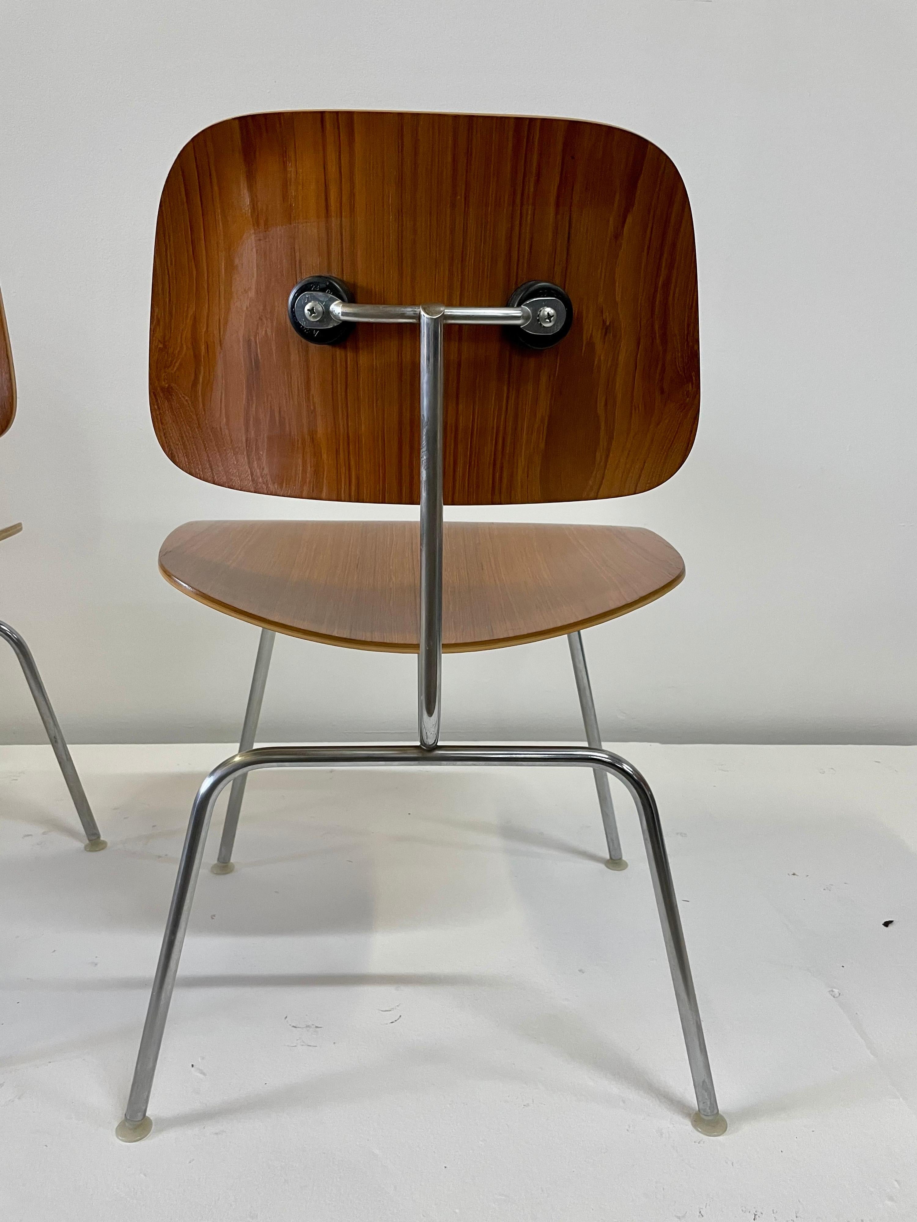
true length of the chrome spine rod (m) ... 0.339
the plywood chair at (484,428) width, estimated (m) ... 0.422
which bigger the chair seat at (387,577) or the plywood chair at (484,428) ... plywood chair
approx. length of the chrome metal frame at (428,736) (m) ... 0.773
estimated depth of the chair seat at (387,577) (m) ... 1.212
